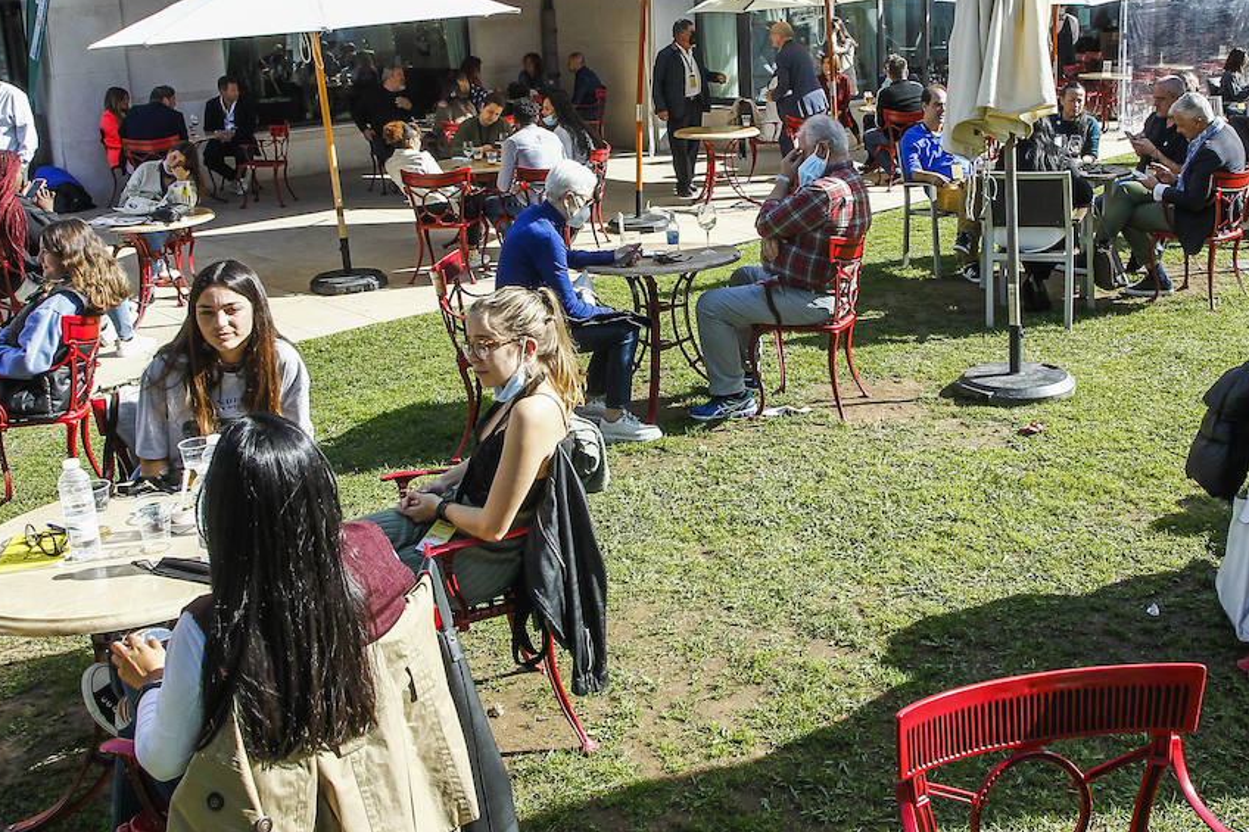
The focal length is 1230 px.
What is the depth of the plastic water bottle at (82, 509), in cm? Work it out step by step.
Endpoints: (71, 456), (85, 560)
Real span ≈ 27.0 cm
Span in pixels = √((85 - 71)² + (560 - 456)²) = 105 px
Distance from the camera = focal length × real span / span in pixels = 1230 × 27.0 / 105 = 316.3 cm
